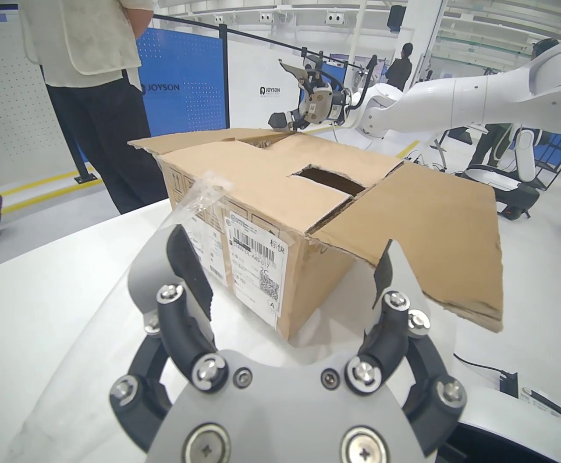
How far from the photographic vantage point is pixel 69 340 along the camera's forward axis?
233 millimetres

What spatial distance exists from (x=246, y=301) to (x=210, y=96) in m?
2.45

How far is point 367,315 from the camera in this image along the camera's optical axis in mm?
304

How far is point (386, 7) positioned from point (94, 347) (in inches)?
275.97

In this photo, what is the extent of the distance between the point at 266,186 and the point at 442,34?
7.67 m

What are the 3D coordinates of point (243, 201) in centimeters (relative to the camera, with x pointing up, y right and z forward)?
(2.7, -3.7, 18.7)

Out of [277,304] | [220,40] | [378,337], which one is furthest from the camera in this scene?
[220,40]

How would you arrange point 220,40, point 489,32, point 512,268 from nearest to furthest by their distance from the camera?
point 512,268
point 220,40
point 489,32

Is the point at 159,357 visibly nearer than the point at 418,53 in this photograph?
Yes

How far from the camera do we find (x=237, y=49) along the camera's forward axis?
205.9cm

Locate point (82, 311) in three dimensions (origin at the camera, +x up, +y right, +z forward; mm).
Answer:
(-106, -269, 261)

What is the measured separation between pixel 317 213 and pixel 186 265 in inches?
4.45

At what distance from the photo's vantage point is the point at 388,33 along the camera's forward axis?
14.818 ft

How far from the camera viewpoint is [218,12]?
4483 mm

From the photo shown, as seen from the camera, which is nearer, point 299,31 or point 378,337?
point 378,337

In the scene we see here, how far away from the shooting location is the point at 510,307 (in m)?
1.17

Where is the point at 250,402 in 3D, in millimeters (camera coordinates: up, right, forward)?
(-44, -9, 52)

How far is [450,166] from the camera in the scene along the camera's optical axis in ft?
9.73

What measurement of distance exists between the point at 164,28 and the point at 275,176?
222.2cm

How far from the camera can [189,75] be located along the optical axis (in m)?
1.83

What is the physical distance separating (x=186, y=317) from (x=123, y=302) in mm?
286

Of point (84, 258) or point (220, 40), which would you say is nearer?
point (84, 258)

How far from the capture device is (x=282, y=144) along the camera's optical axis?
0.40 metres
